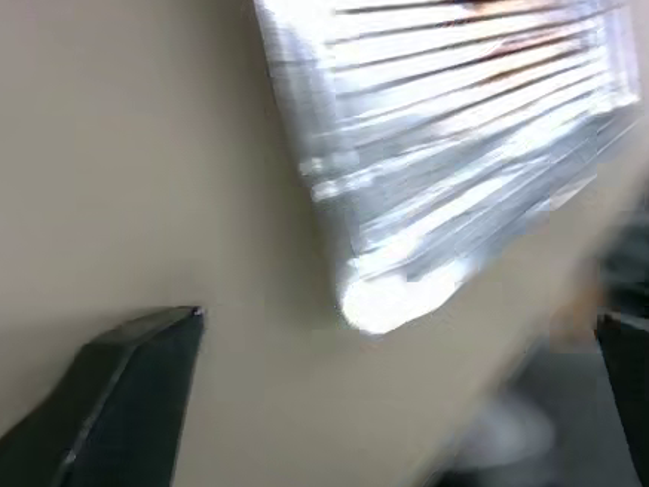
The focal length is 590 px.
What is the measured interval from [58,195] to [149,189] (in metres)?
0.014

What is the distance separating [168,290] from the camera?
0.324 feet

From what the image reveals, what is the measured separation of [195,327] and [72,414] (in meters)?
0.032

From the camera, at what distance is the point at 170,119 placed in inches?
3.96

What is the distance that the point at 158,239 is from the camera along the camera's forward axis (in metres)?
0.098

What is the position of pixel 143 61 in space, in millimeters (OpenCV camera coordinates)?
(-29, -29, 98)

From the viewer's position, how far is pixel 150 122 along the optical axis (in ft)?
0.324

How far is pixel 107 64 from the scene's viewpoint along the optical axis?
0.095 meters

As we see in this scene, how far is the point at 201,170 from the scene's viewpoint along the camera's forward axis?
4.08 inches

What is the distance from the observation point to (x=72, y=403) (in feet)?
0.211

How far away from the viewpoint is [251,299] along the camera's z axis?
10.8 cm

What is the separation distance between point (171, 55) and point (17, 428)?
65mm

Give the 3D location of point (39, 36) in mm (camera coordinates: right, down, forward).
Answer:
(-41, -30, 89)

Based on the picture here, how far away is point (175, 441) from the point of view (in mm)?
82

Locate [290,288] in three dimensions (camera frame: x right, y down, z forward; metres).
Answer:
(-0.006, 0.009, 0.114)
